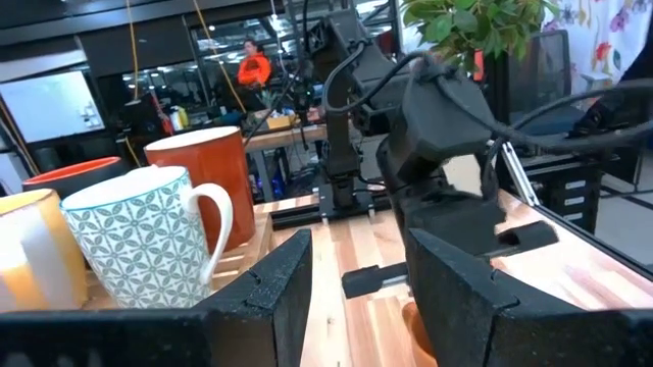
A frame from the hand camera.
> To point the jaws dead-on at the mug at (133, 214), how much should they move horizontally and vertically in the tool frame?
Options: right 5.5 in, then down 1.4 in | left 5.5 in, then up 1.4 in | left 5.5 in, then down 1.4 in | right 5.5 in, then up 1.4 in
left 5.5 in, then down 1.4 in
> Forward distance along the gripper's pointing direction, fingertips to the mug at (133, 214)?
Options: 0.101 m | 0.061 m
0.101 m
